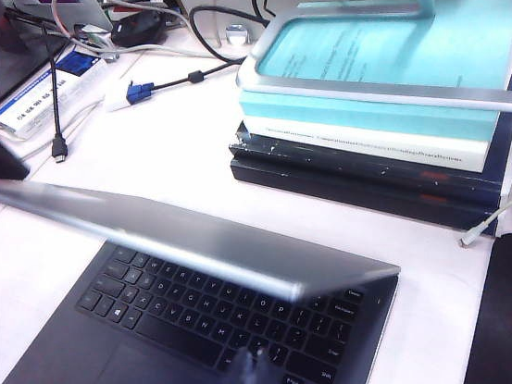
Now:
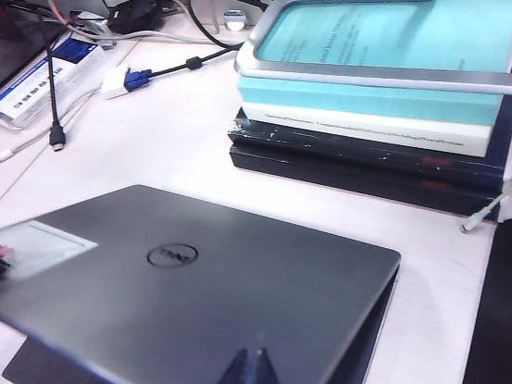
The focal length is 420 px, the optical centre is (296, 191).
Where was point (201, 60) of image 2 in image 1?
[203, 74]
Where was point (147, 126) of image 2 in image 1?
[149, 138]
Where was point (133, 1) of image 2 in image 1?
[137, 15]
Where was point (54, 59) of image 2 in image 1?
[57, 71]
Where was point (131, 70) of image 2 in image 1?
[133, 83]
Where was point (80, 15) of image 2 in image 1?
[83, 28]
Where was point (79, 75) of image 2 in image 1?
[82, 87]
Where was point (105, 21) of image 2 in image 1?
[108, 35]
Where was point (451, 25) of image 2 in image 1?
[449, 43]
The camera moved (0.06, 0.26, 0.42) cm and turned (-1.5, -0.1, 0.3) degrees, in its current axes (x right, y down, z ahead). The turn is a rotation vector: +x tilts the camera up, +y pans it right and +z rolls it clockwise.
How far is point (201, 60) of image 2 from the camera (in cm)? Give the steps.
In image 1: (203, 74)
Lens distortion: small
With the camera's turn undone = (203, 74) rotated by (1.5, 0.1, -0.3) degrees = (202, 63)
Shift in y = 63 - 60 = 3 px, too small to triangulate
Depth ≈ 64.3 cm
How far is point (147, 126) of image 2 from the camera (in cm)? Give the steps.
In image 1: (149, 138)
Lens distortion: small
With the camera's turn undone = (149, 138) rotated by (1.5, 0.1, -0.3) degrees = (149, 128)
Shift in x = 149 - 147 = 2 px, too small to triangulate
Depth ≈ 59.5 cm
